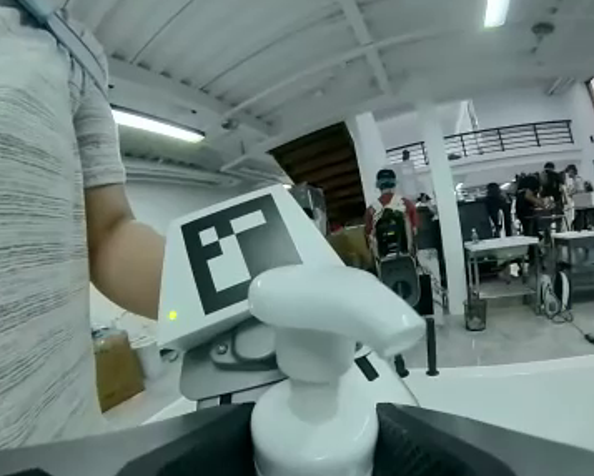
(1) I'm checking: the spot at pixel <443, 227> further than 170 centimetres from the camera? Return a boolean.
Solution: True
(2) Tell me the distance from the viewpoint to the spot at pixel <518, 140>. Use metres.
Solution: It's about 5.717 metres away.
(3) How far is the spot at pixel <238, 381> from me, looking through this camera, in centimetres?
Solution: It's roughly 10.6 centimetres from the lens.
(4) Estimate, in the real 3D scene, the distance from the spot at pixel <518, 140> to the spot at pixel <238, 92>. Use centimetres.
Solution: About 770.2 centimetres apart.
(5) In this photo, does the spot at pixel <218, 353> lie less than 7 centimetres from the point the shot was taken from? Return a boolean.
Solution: False
